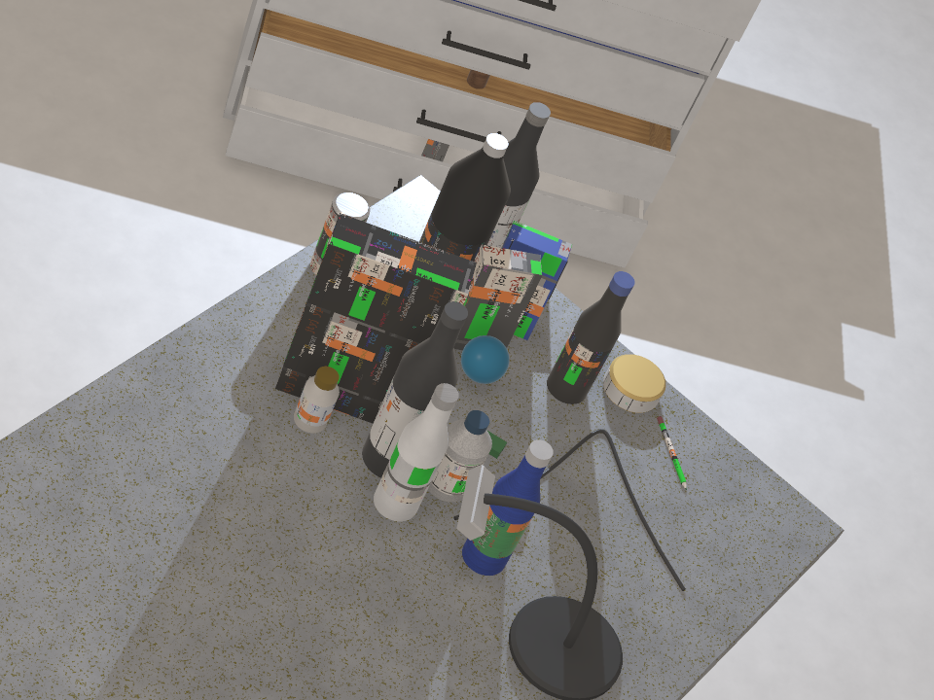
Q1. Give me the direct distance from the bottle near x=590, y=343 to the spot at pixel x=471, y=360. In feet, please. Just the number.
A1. 0.5

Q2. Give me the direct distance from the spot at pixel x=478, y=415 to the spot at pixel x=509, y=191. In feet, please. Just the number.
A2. 1.1

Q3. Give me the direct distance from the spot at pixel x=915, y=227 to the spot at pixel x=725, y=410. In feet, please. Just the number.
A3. 2.6

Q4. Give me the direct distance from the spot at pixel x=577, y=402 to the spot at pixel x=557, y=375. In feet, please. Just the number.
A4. 0.2

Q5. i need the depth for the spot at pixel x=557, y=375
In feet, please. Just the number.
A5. 9.5

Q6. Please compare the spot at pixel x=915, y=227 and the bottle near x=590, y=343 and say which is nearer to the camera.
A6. bottle near x=590, y=343

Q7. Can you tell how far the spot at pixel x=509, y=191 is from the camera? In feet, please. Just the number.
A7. 9.2

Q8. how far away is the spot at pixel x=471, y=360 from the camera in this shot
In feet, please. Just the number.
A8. 9.3

